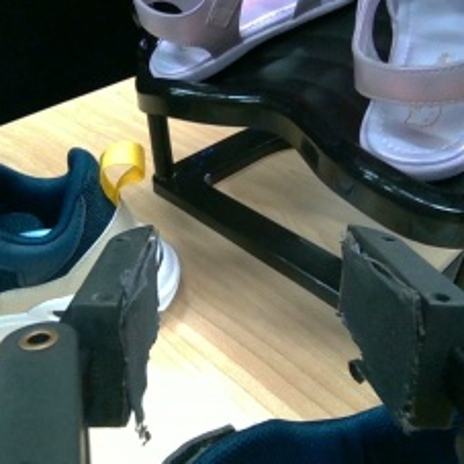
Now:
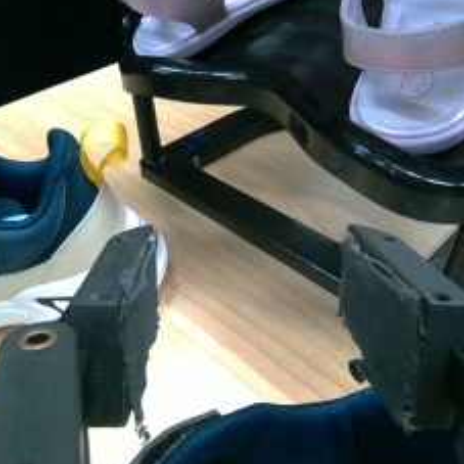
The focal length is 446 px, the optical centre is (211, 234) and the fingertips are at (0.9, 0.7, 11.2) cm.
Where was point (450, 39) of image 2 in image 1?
[457, 76]
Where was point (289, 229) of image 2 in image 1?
[297, 247]
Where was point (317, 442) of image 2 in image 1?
[328, 458]
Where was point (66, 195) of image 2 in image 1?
[85, 213]
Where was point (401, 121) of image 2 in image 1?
[410, 149]
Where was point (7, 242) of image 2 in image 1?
[27, 256]
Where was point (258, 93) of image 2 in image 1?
[271, 116]
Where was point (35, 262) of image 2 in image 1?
[54, 276]
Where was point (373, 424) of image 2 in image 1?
[380, 442]
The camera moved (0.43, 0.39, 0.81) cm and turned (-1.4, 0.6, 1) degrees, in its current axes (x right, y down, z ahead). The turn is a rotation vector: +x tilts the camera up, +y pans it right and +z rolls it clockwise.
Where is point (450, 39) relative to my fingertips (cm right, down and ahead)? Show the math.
Same point in image 1: (457, 76)
Lens distortion: small
With the camera's turn undone = (457, 76) rotated by (1.4, -0.6, -1) degrees = (450, 60)
Shift in y = 60 - 39 = 21 px
Pixels from centre = 60 - 234 = -174 px
Depth = (focal length · move down - pixels from centre · move ahead) / shift = (446 · 0.39 - (-174) · 0.81) / 21 = (173.94 - (-140.94)) / 21 = 314.88 / 21 = 15.0 cm
Right of the camera = (x - centre x) · depth / focal length = (450 - 211) · 15.0 / 446 = 8.0 cm
Down from the camera = (y - centre y) · depth / focal length = (39 - 234) · 15.0 / 446 = -6.6 cm
Offset = (right, down, depth) - fingertips = (8.0, -6.6, 15.0) - (0.9, 0.7, 11.2) = (7.1, -7.3, 3.8) cm
Is that point where the fingertips would close? no
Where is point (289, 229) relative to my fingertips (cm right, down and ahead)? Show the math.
Same point in image 1: (297, 247)
Lens distortion: small
With the camera's turn undone = (297, 247) rotated by (1.4, -0.6, -1) degrees = (292, 235)
Shift in y = 235 - 229 = 6 px, too small to triangulate
Depth ≈ 29.5 cm
Right of the camera = (x - centre x) · depth / focal length = (289 - 211) · 29.5 / 446 = 5.2 cm
Down from the camera = (y - centre y) · depth / focal length = (229 - 234) · 29.5 / 446 = -0.3 cm
Offset = (right, down, depth) - fingertips = (5.2, -0.3, 29.5) - (0.9, 0.7, 11.2) = (4.3, -1.0, 18.3) cm
Is that point where the fingertips would close? no
